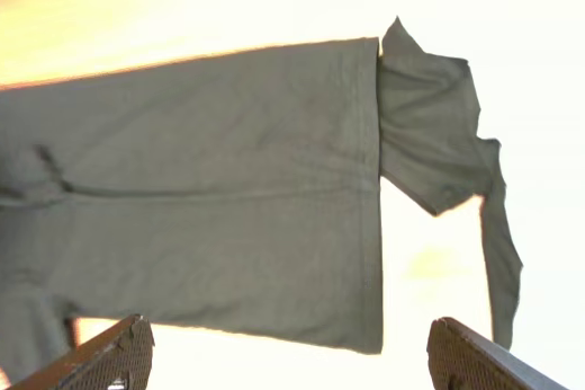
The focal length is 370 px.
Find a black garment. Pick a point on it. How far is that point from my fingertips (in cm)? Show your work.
Where the fingertips would meet: at (288, 335), depth ≈ 9.5 cm
Black garment: at (159, 192), depth ≈ 44.6 cm
Ahead = object depth − fingertip depth = 44.6 − 9.5 = 35.1 cm
Right of the fingertips ≈ -15.9 cm
Down from the fingertips ≈ -4.6 cm
Total distance = √(ahead² + right² + down²) = √(35.1² + (-15.9)² + (-4.6)²) = 38.8 cm
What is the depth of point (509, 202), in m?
0.325
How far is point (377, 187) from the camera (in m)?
0.372
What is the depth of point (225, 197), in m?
0.421
